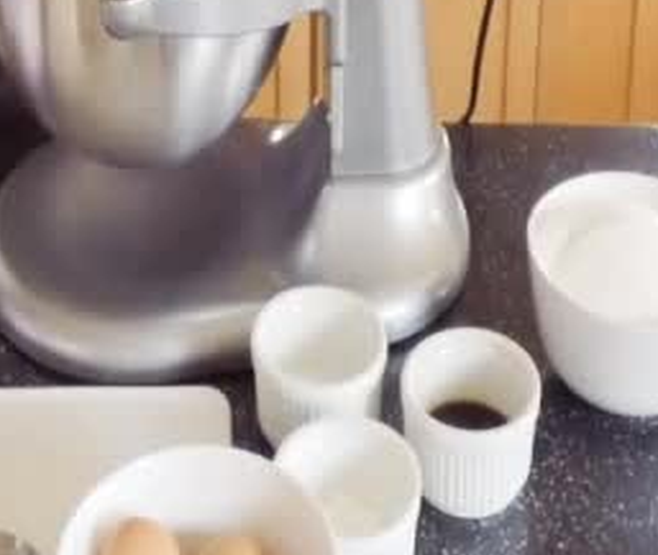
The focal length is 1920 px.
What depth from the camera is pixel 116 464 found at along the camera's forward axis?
2.85 ft

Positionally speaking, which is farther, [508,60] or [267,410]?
[508,60]

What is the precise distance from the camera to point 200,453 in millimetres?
754

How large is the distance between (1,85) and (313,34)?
3.03 ft

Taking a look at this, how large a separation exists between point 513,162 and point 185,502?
0.42 meters

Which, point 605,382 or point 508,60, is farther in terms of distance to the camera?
point 508,60

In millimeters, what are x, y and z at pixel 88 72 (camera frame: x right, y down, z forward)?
(-109, -93, 867)

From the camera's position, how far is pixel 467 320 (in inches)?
37.8

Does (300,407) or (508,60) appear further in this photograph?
(508,60)

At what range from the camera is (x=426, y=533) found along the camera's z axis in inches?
32.5

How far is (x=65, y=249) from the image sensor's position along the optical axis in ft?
3.13

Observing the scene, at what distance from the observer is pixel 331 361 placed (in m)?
0.89

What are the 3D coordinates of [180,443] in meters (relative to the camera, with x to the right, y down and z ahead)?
(-0.07, 0.08, 0.88)

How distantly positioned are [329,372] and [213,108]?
13 centimetres

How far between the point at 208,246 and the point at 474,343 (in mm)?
157

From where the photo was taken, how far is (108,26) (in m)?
0.83

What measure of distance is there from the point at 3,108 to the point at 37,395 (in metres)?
0.30

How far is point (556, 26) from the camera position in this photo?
2.07 metres

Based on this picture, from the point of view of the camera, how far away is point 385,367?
0.88 m

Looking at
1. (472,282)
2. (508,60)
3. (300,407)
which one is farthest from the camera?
(508,60)

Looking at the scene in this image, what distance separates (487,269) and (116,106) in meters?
0.23

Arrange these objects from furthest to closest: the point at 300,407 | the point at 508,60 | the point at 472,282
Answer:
the point at 508,60
the point at 472,282
the point at 300,407

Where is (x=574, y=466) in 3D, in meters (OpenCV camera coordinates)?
(0.11, 0.08, 0.86)
